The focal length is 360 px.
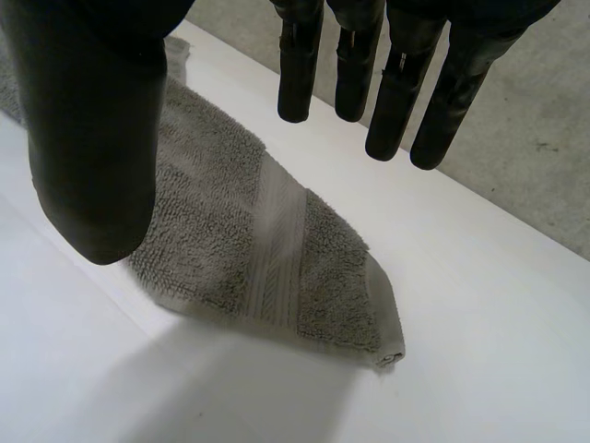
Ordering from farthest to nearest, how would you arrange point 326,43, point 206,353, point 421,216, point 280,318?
point 326,43, point 421,216, point 280,318, point 206,353

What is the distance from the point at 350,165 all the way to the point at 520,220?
1.019ft

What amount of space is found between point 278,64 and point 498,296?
54.9 centimetres

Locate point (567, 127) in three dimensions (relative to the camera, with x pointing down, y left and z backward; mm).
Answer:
(-126, -382, -498)

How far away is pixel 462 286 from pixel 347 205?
0.421ft

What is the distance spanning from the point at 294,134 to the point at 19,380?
382 mm

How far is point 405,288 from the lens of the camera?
11.21 inches

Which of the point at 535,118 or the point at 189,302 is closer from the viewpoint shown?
the point at 189,302

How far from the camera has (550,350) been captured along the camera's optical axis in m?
0.300

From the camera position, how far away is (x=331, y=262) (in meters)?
0.258

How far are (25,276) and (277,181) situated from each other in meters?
0.180

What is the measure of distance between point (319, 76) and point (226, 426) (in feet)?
2.005

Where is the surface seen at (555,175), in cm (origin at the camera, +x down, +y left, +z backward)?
(-6.2, -38.3, -52.3)

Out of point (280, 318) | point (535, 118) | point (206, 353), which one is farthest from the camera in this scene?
point (535, 118)

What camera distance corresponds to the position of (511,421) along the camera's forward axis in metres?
0.221

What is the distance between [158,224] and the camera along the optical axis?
220mm

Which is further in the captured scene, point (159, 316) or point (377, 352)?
point (377, 352)

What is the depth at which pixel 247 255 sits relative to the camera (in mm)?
236

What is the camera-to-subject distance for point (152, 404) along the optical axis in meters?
0.150

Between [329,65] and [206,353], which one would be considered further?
[329,65]

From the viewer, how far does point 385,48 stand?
57.9 cm

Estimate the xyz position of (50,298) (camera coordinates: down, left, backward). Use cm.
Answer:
(3.7, 11.2, -16.7)

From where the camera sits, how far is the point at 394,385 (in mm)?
206
